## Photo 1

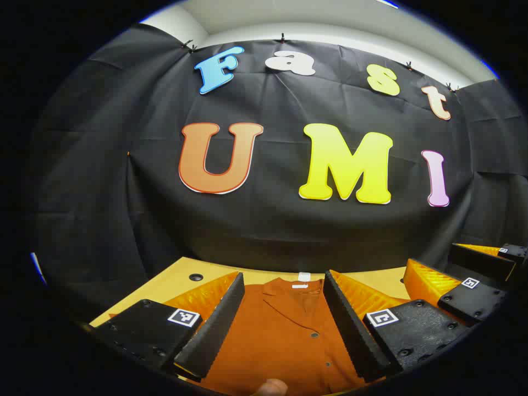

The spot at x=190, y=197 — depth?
roughly 597 mm
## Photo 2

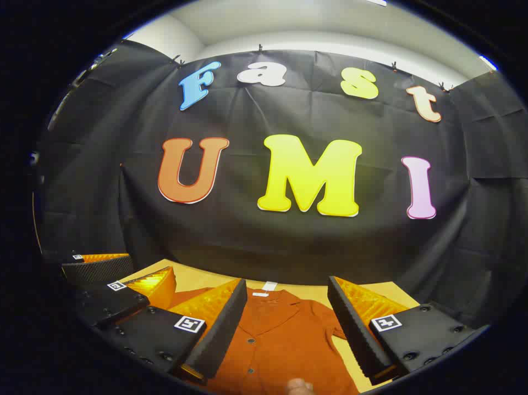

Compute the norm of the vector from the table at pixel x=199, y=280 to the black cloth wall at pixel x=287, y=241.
roughly 415 mm
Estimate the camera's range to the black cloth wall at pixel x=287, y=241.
roughly 601 mm
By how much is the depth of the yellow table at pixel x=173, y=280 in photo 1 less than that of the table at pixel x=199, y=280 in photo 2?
132 mm
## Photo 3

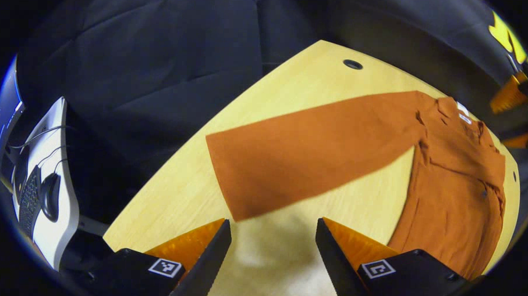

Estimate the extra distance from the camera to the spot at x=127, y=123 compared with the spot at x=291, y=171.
roughly 298 mm
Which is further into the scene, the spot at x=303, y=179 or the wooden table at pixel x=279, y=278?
the spot at x=303, y=179
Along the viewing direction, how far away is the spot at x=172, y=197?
roughly 179 mm
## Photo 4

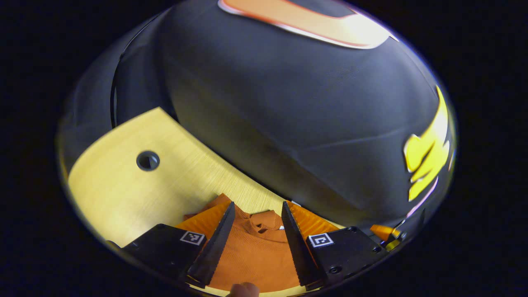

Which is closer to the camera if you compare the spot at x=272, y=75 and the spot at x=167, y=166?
the spot at x=272, y=75
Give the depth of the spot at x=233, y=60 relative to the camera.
roughly 133 mm
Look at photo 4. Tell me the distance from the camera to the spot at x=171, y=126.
roughly 293 mm
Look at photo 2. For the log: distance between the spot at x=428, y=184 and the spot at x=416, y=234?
roughly 271 mm
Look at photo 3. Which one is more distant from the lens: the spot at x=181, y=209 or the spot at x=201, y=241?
the spot at x=181, y=209
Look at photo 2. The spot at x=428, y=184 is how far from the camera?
roughly 526 mm
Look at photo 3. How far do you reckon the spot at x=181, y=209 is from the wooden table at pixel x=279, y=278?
roughly 126 mm
